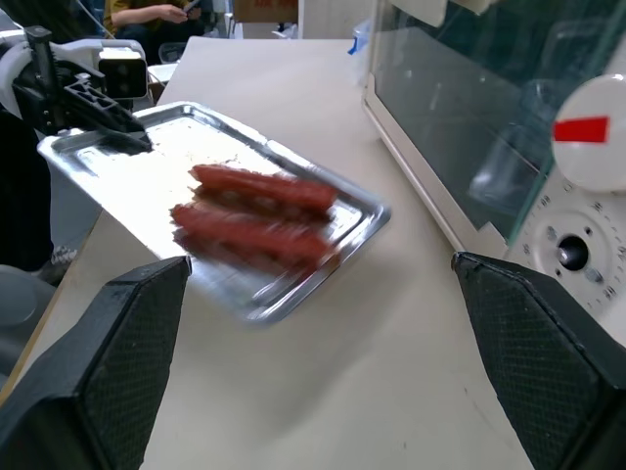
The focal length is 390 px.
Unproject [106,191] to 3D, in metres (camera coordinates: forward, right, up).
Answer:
(0.265, -0.139, 0.030)

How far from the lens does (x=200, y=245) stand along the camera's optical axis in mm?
239

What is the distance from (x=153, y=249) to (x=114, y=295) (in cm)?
17.1

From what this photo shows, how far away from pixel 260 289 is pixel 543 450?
163 mm

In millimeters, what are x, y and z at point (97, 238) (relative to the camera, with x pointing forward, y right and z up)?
(268, -147, -3)

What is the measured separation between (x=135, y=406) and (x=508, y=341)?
0.072 meters

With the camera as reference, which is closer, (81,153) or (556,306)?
(556,306)

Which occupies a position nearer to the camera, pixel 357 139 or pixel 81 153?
pixel 81 153

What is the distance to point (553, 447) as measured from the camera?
0.064 meters

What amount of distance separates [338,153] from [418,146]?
113 mm

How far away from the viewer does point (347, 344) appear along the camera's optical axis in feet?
0.718

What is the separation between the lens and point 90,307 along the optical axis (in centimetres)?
6.9

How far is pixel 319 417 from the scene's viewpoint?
0.187 meters

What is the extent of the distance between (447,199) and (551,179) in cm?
8.8

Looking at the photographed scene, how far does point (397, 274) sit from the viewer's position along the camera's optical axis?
10.43 inches

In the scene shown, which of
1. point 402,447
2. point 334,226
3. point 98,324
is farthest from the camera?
point 334,226

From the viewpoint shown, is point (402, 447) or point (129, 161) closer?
point (402, 447)

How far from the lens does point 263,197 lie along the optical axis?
267 mm

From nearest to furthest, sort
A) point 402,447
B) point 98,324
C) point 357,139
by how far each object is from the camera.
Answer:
point 98,324 → point 402,447 → point 357,139

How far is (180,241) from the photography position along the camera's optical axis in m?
0.242

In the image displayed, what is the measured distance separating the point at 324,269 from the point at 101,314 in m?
0.163

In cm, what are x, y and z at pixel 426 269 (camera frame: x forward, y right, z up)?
(27.2, 8.4, -2.5)

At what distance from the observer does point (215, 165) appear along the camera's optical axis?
0.916ft
